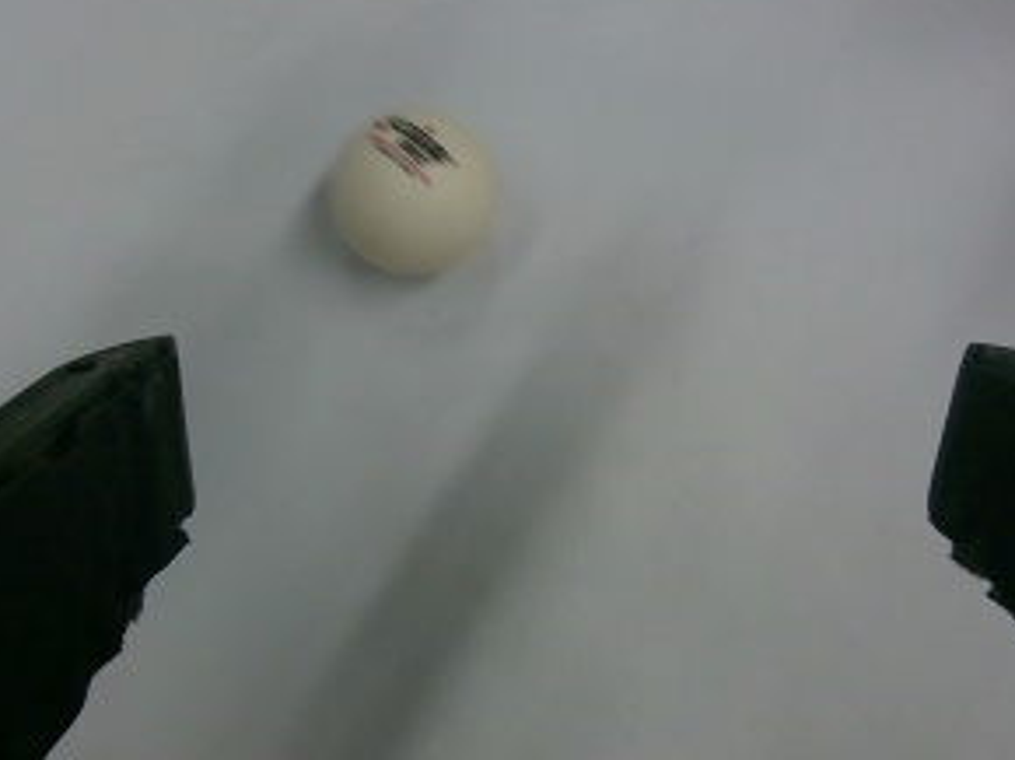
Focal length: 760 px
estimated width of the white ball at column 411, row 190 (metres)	0.038
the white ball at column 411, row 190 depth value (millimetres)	167
